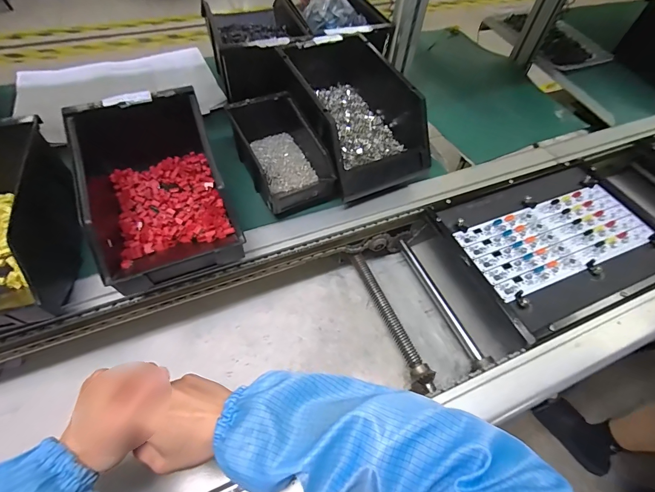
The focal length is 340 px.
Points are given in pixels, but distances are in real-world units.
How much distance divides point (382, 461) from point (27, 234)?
398mm

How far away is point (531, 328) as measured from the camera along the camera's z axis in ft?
1.354

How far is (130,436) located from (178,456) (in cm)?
4.5

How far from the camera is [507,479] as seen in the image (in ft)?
0.796

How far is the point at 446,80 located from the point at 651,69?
0.457 m

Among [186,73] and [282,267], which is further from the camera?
[186,73]

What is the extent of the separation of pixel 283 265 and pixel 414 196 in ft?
0.761

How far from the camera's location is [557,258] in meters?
0.479

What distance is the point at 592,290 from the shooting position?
446mm

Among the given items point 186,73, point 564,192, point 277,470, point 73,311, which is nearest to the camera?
point 277,470

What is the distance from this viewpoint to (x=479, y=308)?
543mm

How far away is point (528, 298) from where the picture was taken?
437mm

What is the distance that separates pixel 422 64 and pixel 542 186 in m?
0.384

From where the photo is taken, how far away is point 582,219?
20.54 inches

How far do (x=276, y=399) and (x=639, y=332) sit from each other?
1.448ft

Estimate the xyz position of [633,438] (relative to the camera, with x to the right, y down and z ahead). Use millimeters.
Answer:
(769, 484, 842)

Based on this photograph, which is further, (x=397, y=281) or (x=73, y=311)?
(x=397, y=281)

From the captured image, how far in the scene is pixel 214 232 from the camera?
0.426 m

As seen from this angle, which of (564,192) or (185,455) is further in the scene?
(564,192)

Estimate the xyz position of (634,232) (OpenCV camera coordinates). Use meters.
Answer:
(0.469, -0.020, 0.513)

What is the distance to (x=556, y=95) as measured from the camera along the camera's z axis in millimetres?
848

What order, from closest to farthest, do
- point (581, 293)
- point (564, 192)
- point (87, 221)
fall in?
point (87, 221) → point (581, 293) → point (564, 192)

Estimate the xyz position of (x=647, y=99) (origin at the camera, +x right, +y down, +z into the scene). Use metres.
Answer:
(0.703, -0.322, 0.736)
